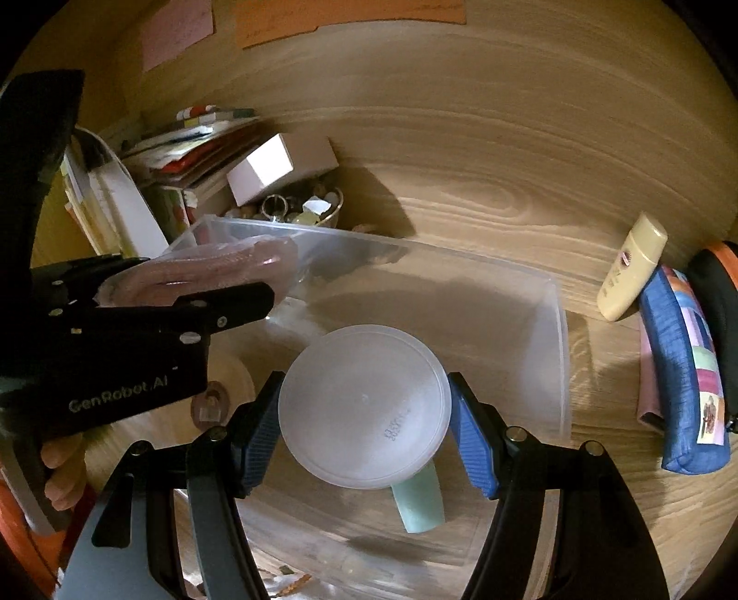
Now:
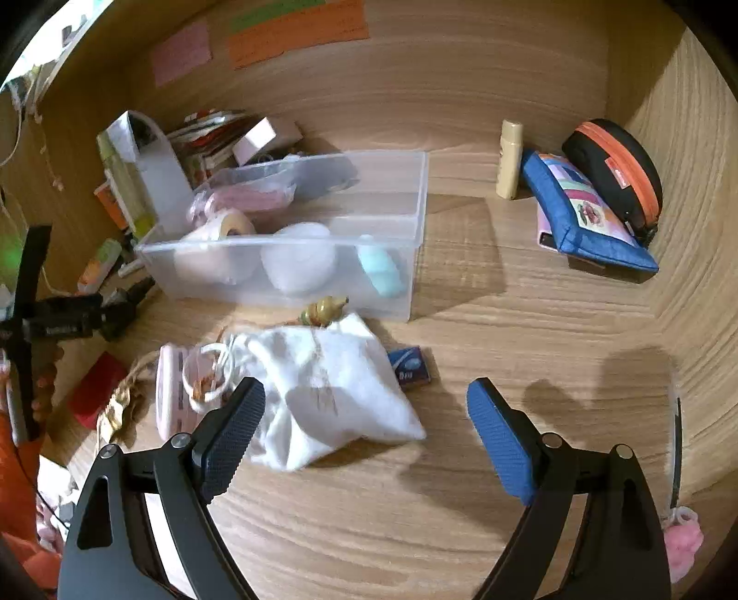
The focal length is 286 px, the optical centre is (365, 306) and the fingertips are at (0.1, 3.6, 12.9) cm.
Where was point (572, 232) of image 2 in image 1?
[688, 455]
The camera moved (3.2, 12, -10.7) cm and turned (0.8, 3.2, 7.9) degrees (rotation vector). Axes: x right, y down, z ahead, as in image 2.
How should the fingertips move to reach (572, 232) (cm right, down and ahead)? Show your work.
In image 1: (688, 455)
Lens distortion: too large to triangulate
Depth by eye ≈ 17.8 cm
Right of the camera ≈ 16.6 cm
Down from the camera ≈ -5.9 cm
Offset = (right, down, depth) - fingertips = (16.6, -5.9, 17.8) - (0.1, 3.6, 12.9) = (16.5, -9.5, 4.9) cm
Would closing now pinch that exact spot? no
